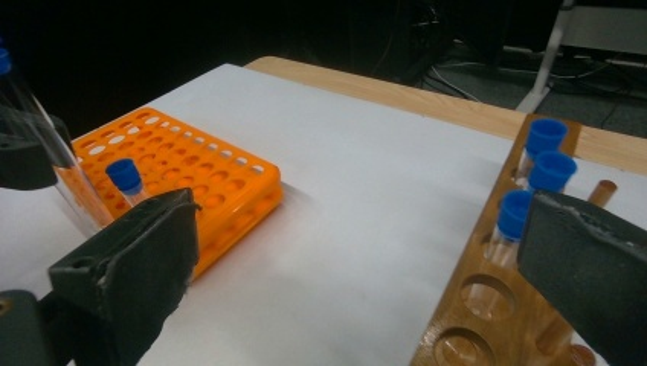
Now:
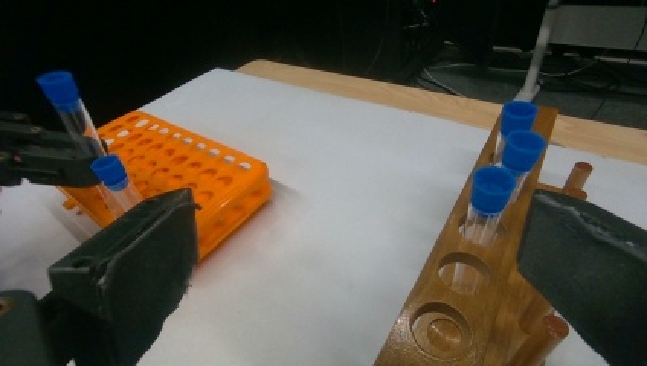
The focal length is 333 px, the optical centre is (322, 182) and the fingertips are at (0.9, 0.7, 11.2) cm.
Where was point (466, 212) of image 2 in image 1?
[490, 233]
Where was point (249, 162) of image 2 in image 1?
[261, 165]
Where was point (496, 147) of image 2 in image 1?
[520, 163]
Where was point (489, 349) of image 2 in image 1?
out of view
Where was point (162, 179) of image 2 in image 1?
[173, 180]
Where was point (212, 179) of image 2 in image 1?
[224, 181]
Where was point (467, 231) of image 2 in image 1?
[491, 252]
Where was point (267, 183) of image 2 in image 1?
[279, 187]
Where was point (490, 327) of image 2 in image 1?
[516, 356]
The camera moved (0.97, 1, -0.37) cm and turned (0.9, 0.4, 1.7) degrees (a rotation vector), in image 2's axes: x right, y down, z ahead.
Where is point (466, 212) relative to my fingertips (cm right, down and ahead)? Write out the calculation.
Match in image 1: (490, 233)
Lens distortion: small
Without the rotation = (490, 233) rotated by (-0.9, -0.4, -1.7) degrees = (489, 233)
Disparity in x = 489 - 466 = 23 px
Pixels from centre = 489 - 322 = 167 px
Depth = (focal length * move right - pixels from centre * move ahead) / disparity = (333 * 0.97 - 167 * (-0.37)) / 23 = (323.01 - (-61.79)) / 23 = 384.8 / 23 = 16.7 cm
Right of the camera = (x - centre x) * depth / focal length = (466 - 322) * 16.7 / 333 = 7.2 cm
Down from the camera = (y - centre y) * depth / focal length = (212 - 182) * 16.7 / 333 = 1.5 cm
Offset = (right, down, depth) - fingertips = (7.2, 1.5, 16.7) - (0.9, 0.7, 11.2) = (6.3, 0.8, 5.5) cm
If I closed now, would that point be between the fingertips? no
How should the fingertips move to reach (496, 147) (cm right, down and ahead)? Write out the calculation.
Match in image 1: (520, 163)
Lens distortion: small
Without the rotation = (520, 163) rotated by (-0.9, -0.4, -1.7) degrees = (516, 163)
Disparity in x = 516 - 496 = 20 px
Pixels from centre = 516 - 322 = 194 px
Depth = (focal length * move right - pixels from centre * move ahead) / disparity = (333 * 0.97 - 194 * (-0.37)) / 20 = (323.01 - (-71.78)) / 20 = 394.79 / 20 = 19.7 cm
Right of the camera = (x - centre x) * depth / focal length = (496 - 322) * 19.7 / 333 = 10.3 cm
Down from the camera = (y - centre y) * depth / focal length = (147 - 182) * 19.7 / 333 = -2.1 cm
Offset = (right, down, depth) - fingertips = (10.3, -2.1, 19.7) - (0.9, 0.7, 11.2) = (9.4, -2.8, 8.5) cm
If I closed now, would that point be between the fingertips? no
